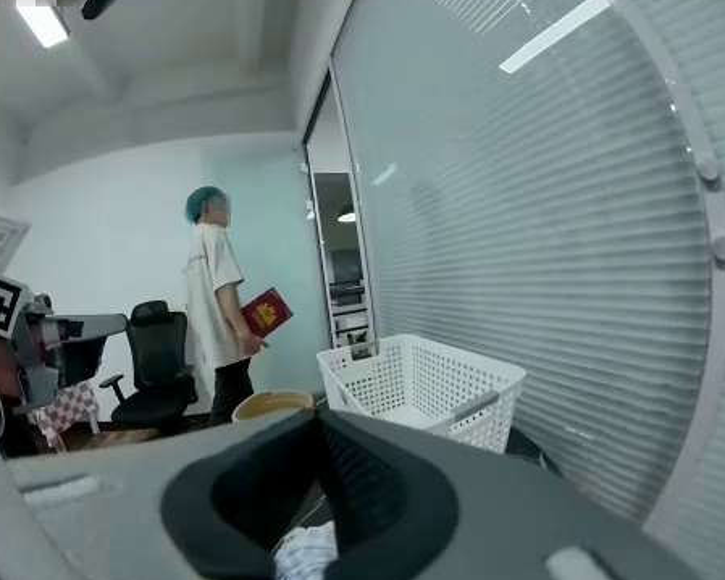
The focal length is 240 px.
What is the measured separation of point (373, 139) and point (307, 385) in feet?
6.23

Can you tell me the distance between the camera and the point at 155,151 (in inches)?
58.89

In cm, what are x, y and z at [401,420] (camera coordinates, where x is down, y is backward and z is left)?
(33.5, -59.1, -10.7)

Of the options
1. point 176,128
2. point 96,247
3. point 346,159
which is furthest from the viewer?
point 176,128

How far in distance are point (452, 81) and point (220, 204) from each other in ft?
3.94

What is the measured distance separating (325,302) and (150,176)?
1914 mm

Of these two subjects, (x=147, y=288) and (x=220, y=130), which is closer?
(x=147, y=288)

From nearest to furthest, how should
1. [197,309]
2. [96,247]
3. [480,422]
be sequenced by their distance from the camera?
[480,422] → [197,309] → [96,247]

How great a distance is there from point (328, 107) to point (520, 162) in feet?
5.39

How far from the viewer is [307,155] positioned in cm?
200.9

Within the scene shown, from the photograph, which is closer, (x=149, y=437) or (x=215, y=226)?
(x=215, y=226)

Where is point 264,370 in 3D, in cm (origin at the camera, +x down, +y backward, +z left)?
(68.6, -187.0, 80.9)

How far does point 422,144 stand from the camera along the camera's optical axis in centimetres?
70.6

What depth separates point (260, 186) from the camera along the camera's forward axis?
1849mm

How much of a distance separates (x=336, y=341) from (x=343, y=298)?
0.40 meters

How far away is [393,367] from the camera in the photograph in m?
0.64

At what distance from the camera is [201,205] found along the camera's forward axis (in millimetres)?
1092

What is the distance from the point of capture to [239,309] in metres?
1.02

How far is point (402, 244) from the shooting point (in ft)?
2.97

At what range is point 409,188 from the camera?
0.81 metres

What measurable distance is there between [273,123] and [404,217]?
1.91m

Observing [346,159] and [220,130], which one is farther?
[220,130]

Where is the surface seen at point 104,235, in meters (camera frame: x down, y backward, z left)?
(-0.481, -1.343, 2.156)
